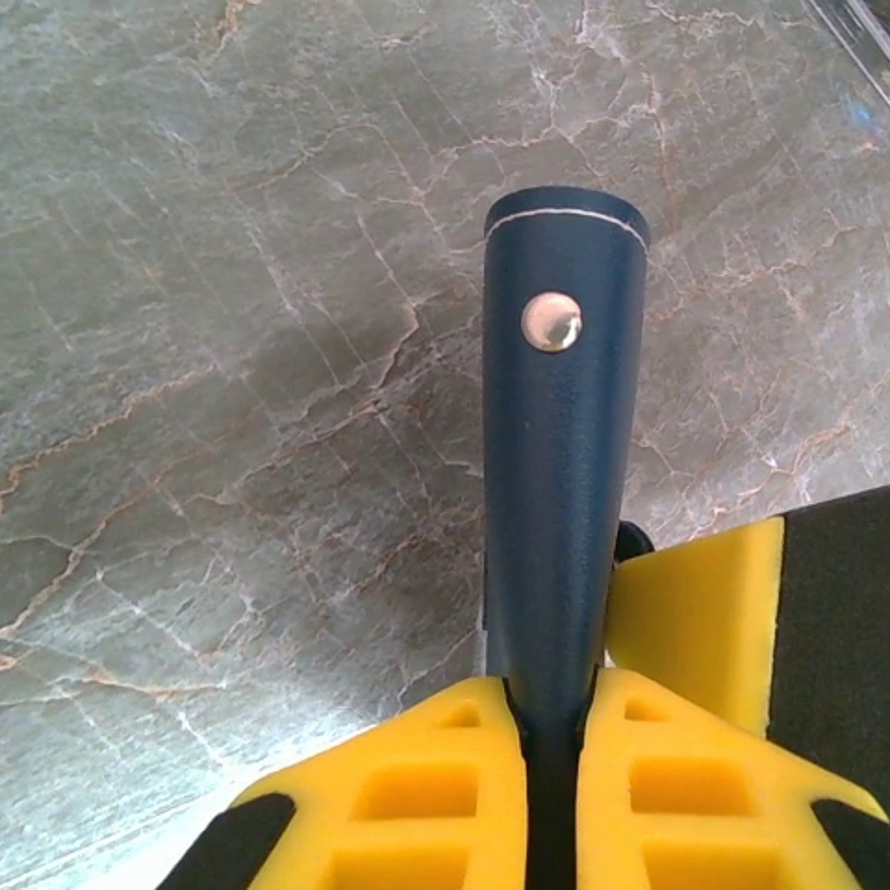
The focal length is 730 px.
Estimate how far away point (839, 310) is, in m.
0.229
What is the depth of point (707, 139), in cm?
19.7
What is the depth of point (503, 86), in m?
0.163
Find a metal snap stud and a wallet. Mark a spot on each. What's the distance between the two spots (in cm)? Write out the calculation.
Metal snap stud: at (551, 321), depth ≈ 8.3 cm
Wallet: at (559, 464), depth ≈ 8.2 cm
Offset across the image ≈ 1.6 cm
Depth offset = 8.3 − 8.2 = 0.1 cm
Straight-line distance = √(offset across the image² + depth offset²) = √(1.6² + 0.1²) = 1.6 cm
